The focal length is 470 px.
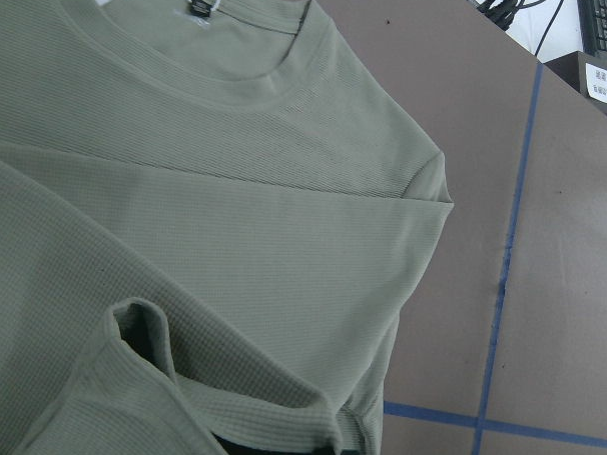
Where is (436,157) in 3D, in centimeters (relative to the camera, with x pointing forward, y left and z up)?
(41.9, -11.9, 6.3)

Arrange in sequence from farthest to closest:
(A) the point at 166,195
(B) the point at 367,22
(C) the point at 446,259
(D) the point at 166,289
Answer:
(C) the point at 446,259 → (B) the point at 367,22 → (A) the point at 166,195 → (D) the point at 166,289

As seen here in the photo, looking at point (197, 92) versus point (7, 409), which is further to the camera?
point (197, 92)

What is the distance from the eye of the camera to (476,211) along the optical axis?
46.0cm

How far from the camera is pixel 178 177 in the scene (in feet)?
0.998

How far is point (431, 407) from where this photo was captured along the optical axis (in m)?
0.411

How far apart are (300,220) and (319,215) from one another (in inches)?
0.67

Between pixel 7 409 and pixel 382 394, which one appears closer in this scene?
pixel 7 409

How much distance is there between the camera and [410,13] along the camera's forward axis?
43.0cm

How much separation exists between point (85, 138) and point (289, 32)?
174mm

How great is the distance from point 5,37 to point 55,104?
4.3 centimetres

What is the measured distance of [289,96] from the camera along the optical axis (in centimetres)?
35.5

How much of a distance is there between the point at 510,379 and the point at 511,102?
0.291m

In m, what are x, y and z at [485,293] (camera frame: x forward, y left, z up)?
(0.459, -0.179, -0.065)

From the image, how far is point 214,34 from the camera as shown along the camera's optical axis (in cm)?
32.8

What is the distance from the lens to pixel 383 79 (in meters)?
0.407

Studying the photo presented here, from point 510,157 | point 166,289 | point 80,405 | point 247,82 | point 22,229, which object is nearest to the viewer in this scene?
point 80,405

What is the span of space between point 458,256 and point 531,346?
14.5cm

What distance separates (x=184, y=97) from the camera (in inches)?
12.28

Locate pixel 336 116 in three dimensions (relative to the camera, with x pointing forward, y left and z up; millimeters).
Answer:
(378, -26, 90)

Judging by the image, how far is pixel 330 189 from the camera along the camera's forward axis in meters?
0.369

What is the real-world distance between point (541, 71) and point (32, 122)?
51.9 cm

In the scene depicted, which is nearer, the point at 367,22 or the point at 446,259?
the point at 367,22
